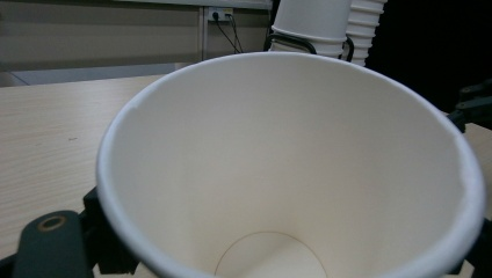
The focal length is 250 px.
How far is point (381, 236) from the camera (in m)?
0.093
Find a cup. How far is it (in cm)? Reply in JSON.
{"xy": [290, 168], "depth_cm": 15.1}
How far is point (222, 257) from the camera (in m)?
0.158
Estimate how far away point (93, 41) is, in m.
1.371
